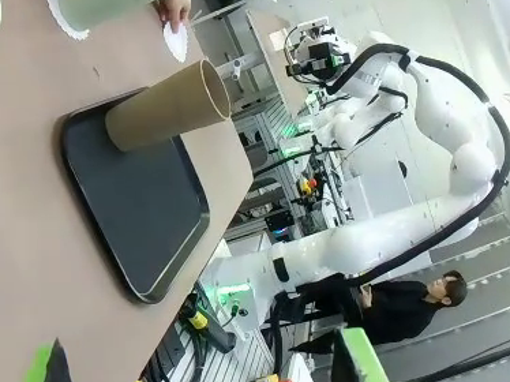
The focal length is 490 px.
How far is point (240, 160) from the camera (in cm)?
118.5
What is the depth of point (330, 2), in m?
4.481
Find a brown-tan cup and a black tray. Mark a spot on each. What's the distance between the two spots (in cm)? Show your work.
Brown-tan cup: at (190, 101), depth ≈ 60.1 cm
Black tray: at (145, 199), depth ≈ 69.3 cm
Offset across the image ≈ 14.1 cm
Depth offset = 69.3 − 60.1 = 9.2 cm
Total distance = √(offset across the image² + depth offset²) = √(14.1² + 9.2²) = 16.8 cm
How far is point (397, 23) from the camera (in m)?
4.438
